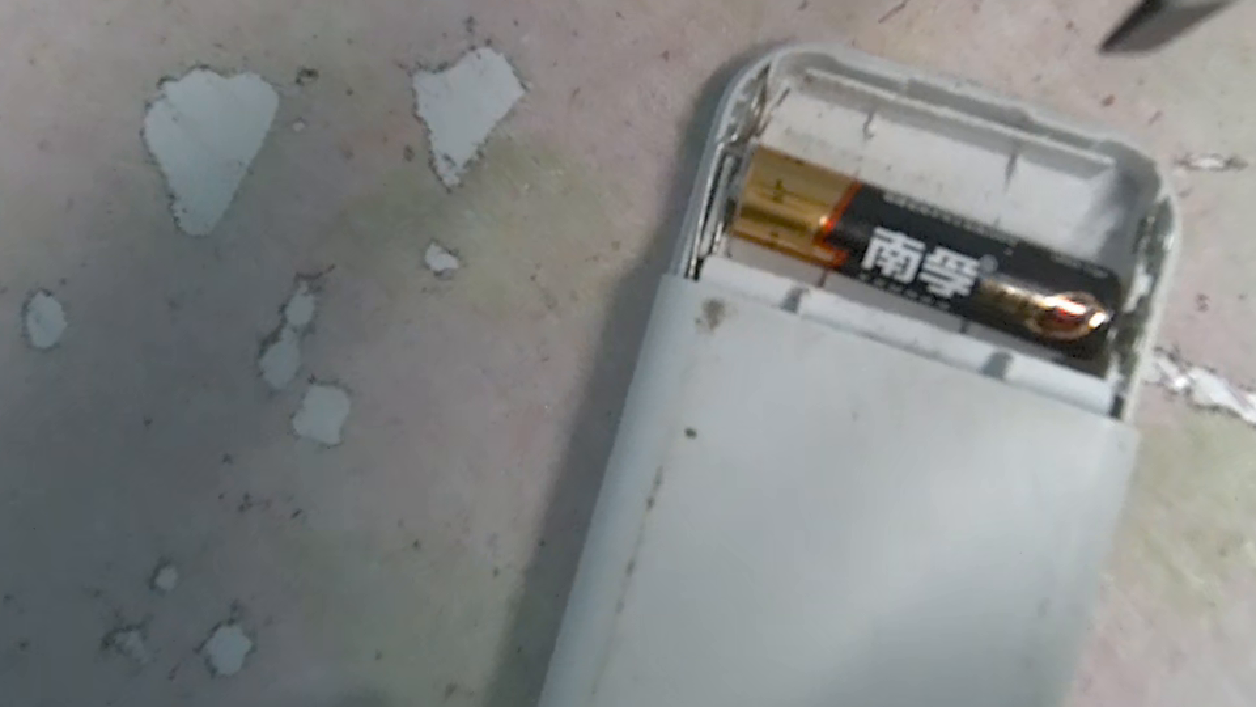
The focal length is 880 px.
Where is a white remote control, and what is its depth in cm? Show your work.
Pixel: (839, 597)
Endpoints: (593, 511), (1075, 658)
Apparent size = sqrt((1075 - 593)^2 + (658 - 511)^2) = 504 px
True size ≈ 5.3 cm
Distance = focal length * true size / apparent size = 880 * 5.3 / 504 = 9.3 cm
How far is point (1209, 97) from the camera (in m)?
0.107
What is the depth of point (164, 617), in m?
0.116
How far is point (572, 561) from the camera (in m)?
0.111
